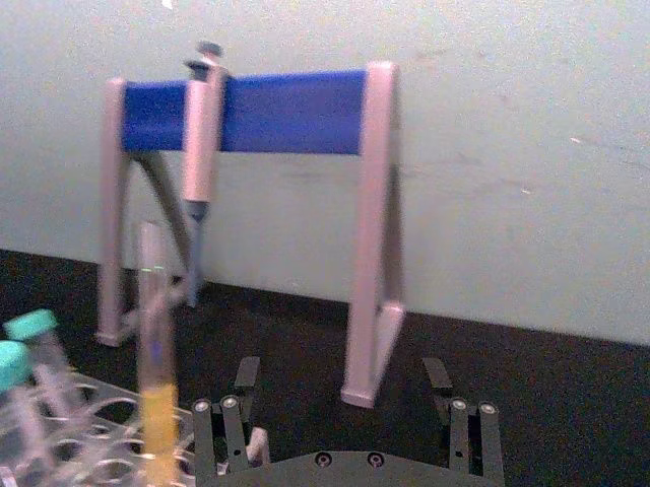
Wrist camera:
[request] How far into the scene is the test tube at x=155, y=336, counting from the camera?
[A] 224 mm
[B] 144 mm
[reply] A
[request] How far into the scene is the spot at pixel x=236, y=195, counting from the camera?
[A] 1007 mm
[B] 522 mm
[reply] B
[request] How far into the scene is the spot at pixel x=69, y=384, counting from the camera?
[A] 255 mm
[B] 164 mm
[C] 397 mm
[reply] A
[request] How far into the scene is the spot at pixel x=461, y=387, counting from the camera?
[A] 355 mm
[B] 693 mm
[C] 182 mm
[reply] A
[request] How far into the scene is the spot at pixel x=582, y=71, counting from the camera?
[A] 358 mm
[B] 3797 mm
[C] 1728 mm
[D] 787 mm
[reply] A
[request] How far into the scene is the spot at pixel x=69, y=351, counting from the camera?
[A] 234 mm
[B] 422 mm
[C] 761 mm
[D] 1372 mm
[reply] B
